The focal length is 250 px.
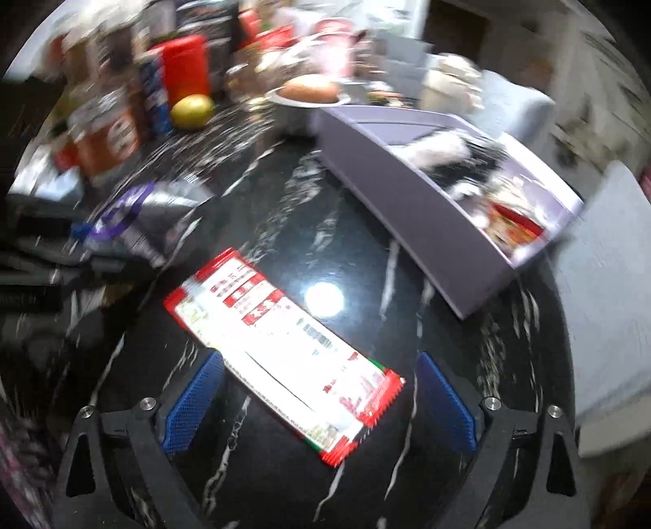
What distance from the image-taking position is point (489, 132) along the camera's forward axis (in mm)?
463

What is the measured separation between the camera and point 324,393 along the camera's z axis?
11.5 centimetres

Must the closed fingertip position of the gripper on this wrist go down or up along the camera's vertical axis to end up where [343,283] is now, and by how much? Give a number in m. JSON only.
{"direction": "up", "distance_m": 0.033}

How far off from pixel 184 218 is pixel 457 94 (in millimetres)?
480

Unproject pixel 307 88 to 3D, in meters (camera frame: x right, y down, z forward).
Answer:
(-0.015, -0.211, 0.221)

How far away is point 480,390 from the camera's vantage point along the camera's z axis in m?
0.123

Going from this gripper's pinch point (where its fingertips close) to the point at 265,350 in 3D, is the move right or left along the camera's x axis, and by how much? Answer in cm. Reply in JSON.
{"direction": "left", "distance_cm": 3.0}

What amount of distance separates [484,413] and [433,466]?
2.77 inches

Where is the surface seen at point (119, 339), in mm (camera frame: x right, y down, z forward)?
(-130, 40, 119)

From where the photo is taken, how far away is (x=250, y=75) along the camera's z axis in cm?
28.7

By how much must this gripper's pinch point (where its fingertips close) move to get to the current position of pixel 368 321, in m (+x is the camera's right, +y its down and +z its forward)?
(0.027, -0.010, 0.018)

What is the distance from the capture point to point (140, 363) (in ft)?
0.374

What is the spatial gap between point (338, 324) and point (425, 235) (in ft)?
0.276

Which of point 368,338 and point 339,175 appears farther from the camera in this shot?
point 339,175

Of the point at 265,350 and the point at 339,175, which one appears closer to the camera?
the point at 265,350

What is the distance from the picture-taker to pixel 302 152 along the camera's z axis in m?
0.255

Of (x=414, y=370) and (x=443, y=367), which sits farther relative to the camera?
(x=414, y=370)

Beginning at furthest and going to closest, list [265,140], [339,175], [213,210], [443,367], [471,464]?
[265,140], [339,175], [213,210], [443,367], [471,464]

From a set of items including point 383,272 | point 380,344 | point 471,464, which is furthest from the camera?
point 383,272

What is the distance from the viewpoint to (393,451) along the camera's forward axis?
10.4cm

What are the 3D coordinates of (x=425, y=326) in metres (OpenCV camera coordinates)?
(0.066, 0.031, 0.148)

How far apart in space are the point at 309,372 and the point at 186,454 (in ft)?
0.268

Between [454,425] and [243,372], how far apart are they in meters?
0.100

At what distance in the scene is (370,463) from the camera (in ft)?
0.327

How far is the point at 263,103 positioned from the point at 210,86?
5.10 inches

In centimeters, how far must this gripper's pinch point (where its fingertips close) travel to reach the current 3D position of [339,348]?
0.9

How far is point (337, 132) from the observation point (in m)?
0.202
